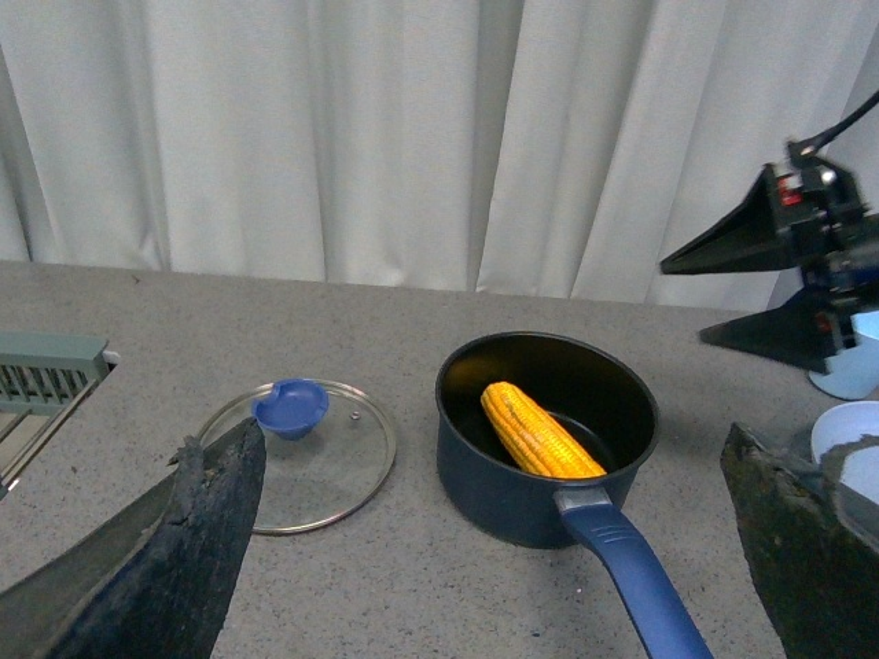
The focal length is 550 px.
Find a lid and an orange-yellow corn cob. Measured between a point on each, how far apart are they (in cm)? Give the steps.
Lid: pixel (322, 474), depth ≈ 44.9 cm
Orange-yellow corn cob: pixel (541, 446), depth ≈ 41.0 cm
Offset in the image plane ≈ 17.5 cm
Depth offset = 44.9 - 41.0 = 3.9 cm
Total distance = √(offset in the image plane² + depth offset²) = √(17.5² + 3.9²) = 17.9 cm
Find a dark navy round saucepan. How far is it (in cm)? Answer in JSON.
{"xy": [574, 380], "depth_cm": 48.6}
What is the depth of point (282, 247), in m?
0.69
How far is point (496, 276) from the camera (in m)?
0.70
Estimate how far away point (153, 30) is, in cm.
56.1
